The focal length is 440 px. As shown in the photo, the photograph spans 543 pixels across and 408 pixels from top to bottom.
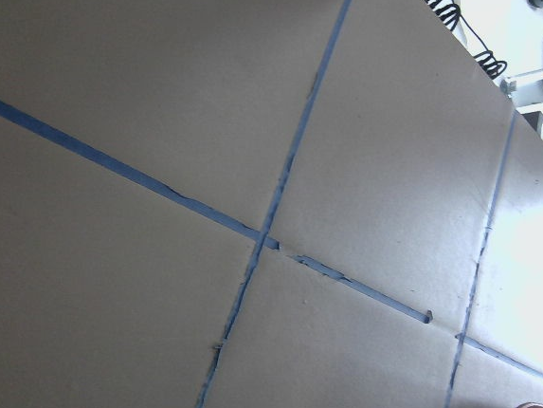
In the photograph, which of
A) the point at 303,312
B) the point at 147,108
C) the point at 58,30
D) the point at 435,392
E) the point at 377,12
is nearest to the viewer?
the point at 58,30

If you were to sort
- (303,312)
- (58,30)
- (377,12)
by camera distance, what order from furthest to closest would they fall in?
(377,12), (303,312), (58,30)

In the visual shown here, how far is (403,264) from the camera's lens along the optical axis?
55.9cm

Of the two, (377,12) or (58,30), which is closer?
(58,30)

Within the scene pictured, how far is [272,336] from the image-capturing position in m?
0.440

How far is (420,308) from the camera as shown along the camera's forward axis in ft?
1.896

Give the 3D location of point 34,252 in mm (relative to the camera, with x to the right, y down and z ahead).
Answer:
(-172, 35, 319)

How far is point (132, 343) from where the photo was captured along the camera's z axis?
0.358 metres

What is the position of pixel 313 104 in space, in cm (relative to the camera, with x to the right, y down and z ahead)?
(4.5, -10.7, 47.8)

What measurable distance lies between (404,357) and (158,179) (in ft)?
1.262

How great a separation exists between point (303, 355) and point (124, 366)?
0.189 m

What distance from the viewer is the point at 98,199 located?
346 mm

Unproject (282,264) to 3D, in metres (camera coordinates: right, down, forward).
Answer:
(0.012, 0.061, 0.450)

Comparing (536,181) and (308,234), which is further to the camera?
(536,181)

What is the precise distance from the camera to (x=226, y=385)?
0.408m

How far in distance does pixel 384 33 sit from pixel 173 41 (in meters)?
0.286

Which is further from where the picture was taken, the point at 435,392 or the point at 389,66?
the point at 435,392

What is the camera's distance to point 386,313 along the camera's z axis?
1.766 feet

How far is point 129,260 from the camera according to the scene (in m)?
0.358

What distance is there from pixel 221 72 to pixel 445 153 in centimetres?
36.0

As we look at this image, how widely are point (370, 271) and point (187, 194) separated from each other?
25.1 centimetres

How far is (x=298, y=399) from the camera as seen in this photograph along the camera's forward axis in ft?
1.497

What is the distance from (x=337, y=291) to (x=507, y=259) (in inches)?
14.77
